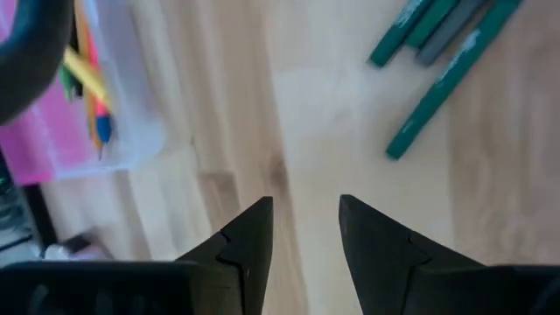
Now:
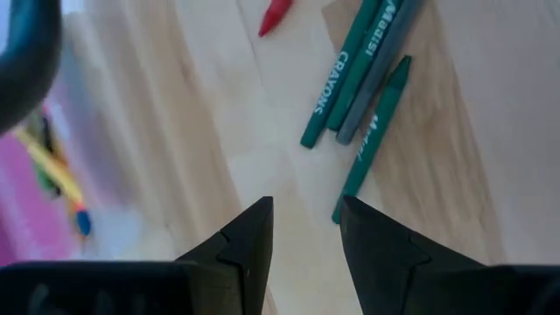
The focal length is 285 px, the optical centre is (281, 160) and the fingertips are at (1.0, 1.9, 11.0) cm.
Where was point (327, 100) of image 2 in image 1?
[417, 8]
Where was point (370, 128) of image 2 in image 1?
[462, 49]
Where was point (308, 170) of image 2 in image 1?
[370, 92]
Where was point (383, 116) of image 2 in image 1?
[487, 33]
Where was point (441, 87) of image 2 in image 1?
out of view
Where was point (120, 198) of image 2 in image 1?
[146, 104]
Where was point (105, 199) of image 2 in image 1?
[131, 104]
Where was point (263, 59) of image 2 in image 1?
out of view
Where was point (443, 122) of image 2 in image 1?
out of view
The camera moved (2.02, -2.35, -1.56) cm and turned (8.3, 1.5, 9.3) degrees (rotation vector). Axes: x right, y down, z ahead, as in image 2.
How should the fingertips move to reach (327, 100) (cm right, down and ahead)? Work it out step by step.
Same point in image 1: (417, 8)
Lens distortion: small
Without the rotation = (417, 8) rotated by (-8.3, -1.5, -9.3) degrees = (378, 41)
Shift in y = 41 − 100 = -59 px
Pixels from centre = 41 − 160 = -119 px
Depth = (focal length × move down − pixels from centre × move ahead) ÷ shift = (285 × (-2.35) − (-119) × (-1.56)) ÷ (-59) = (-669.75 − 185.64) ÷ (-59) = -855.39 ÷ (-59) = 14.5 cm
Right of the camera = (x − centre x) × depth ÷ focal length = (327 − 281) × 14.5 ÷ 285 = 2.3 cm
Down from the camera = (y − centre y) × depth ÷ focal length = (100 − 160) × 14.5 ÷ 285 = -3.1 cm
Offset = (right, down, depth) − fingertips = (2.3, -3.1, 14.5) − (1.0, 1.9, 11.0) = (1.3, -5.0, 3.5) cm
Would the fingertips close on that exact spot? no
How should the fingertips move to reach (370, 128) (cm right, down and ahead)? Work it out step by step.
Same point in image 1: (462, 49)
Lens distortion: small
Without the rotation = (462, 49) rotated by (-8.3, -1.5, -9.3) degrees = (427, 70)
Shift in y = 70 − 128 = -58 px
Pixels from centre = 70 − 160 = -90 px
Depth = (focal length × move down − pixels from centre × move ahead) ÷ shift = (285 × (-2.35) − (-90) × (-1.56)) ÷ (-58) = (-669.75 − 140.4) ÷ (-58) = -810.15 ÷ (-58) = 14.0 cm
Right of the camera = (x − centre x) × depth ÷ focal length = (370 − 281) × 14.0 ÷ 285 = 4.4 cm
Down from the camera = (y − centre y) × depth ÷ focal length = (128 − 160) × 14.0 ÷ 285 = -1.6 cm
Offset = (right, down, depth) − fingertips = (4.4, -1.6, 14.0) − (1.0, 1.9, 11.0) = (3.4, -3.5, 3.0) cm
Would the fingertips close on that exact spot? no
